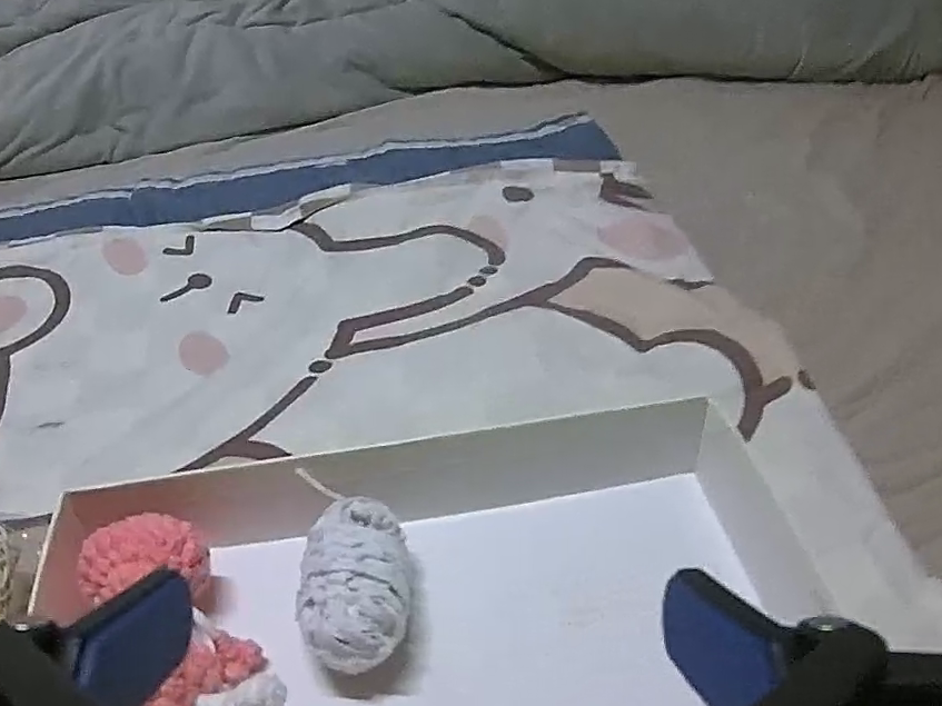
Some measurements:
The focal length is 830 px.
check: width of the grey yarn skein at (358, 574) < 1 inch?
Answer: no
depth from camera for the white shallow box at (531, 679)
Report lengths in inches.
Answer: 13.0 inches
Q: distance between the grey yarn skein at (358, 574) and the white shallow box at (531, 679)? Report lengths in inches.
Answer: 3.4 inches
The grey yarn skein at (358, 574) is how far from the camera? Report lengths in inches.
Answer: 12.9 inches
